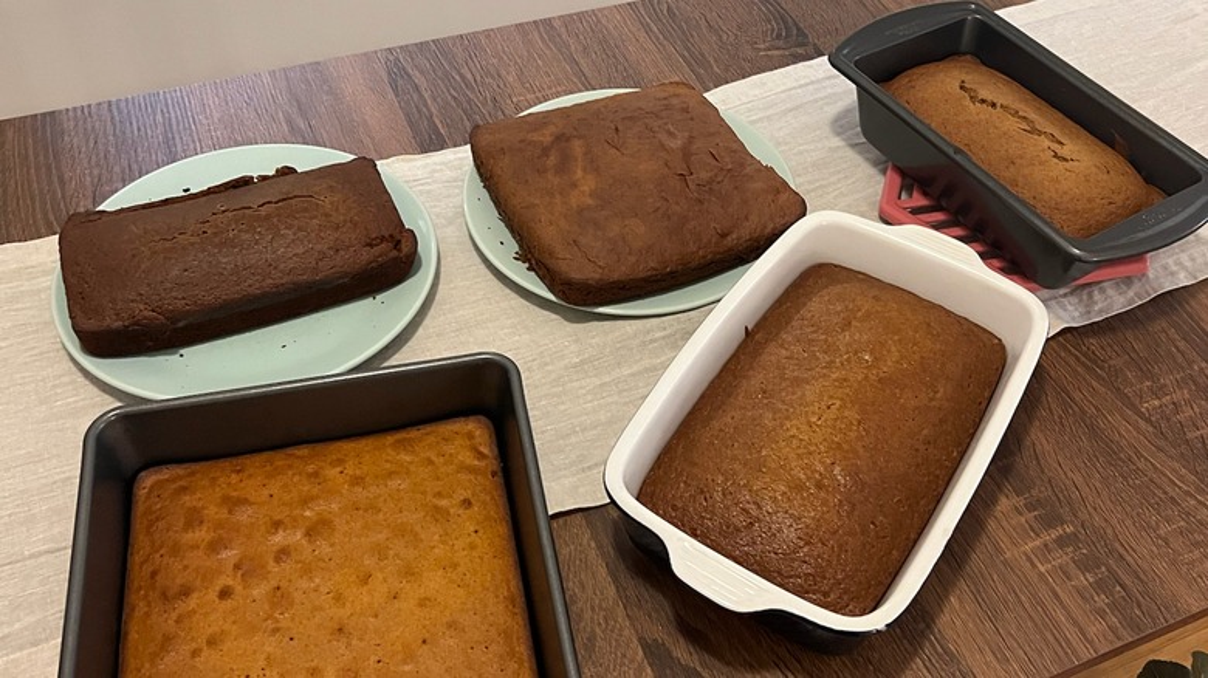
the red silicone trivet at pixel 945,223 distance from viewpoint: 115 cm.
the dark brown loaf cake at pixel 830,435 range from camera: 93 cm.
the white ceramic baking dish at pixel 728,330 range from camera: 98 cm.
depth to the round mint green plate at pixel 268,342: 106 cm.
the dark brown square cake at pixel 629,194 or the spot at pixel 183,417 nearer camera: The spot at pixel 183,417.
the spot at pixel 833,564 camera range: 88 cm.
